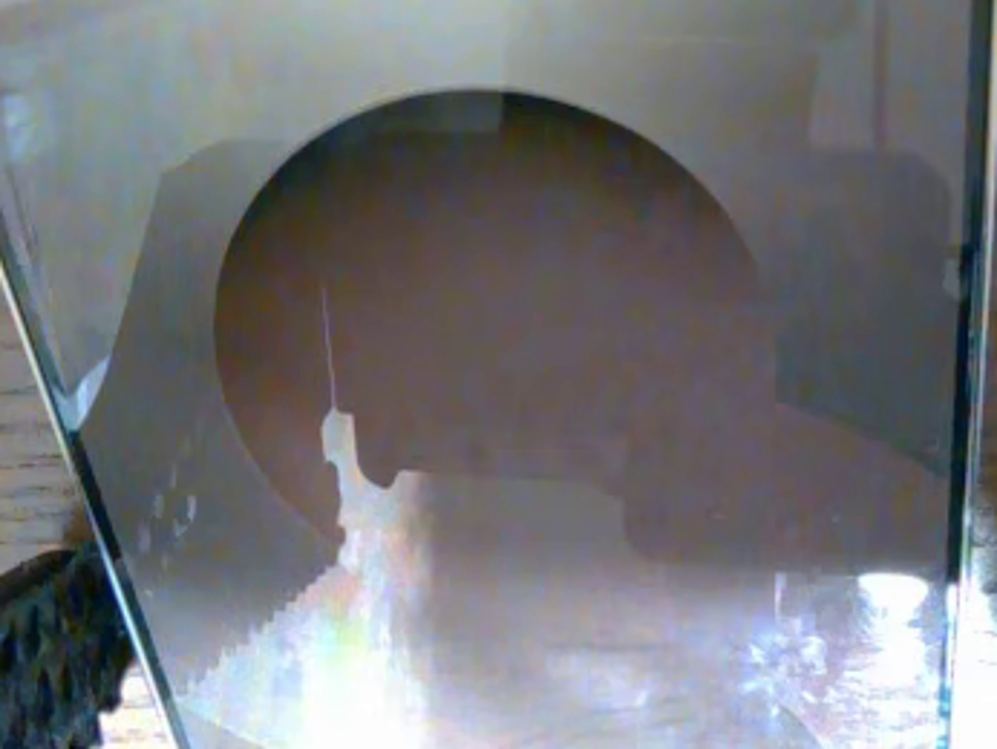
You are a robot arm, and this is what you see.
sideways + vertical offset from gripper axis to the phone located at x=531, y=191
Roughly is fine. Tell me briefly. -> Slide 0 centimetres left and 5 centimetres up.
